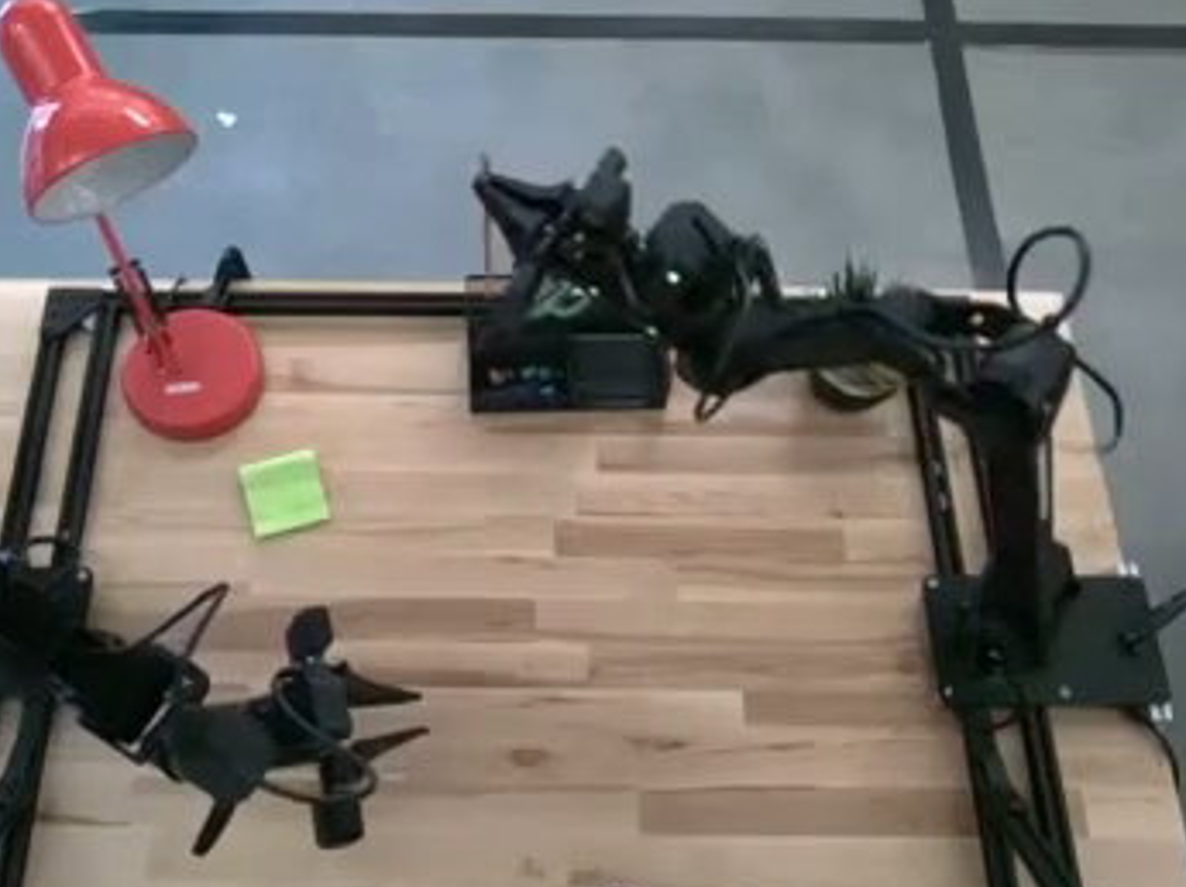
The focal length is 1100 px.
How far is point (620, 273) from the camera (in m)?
0.914
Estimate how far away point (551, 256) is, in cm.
92.7
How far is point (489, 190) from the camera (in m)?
0.935
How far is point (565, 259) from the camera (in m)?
0.921
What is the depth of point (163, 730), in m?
0.794
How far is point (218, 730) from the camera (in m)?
0.755
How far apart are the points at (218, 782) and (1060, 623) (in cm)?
71.0
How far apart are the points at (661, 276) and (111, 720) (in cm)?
53.1
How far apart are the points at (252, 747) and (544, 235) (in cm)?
47.7
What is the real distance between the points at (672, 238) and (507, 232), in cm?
16.6
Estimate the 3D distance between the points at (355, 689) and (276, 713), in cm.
6.9
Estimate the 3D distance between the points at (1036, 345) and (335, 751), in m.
0.587
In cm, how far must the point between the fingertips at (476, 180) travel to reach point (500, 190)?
2.3
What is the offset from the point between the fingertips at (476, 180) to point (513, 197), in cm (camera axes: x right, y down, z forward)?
3.3, 1.6, -0.4
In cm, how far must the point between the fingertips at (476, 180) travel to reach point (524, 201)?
4.6
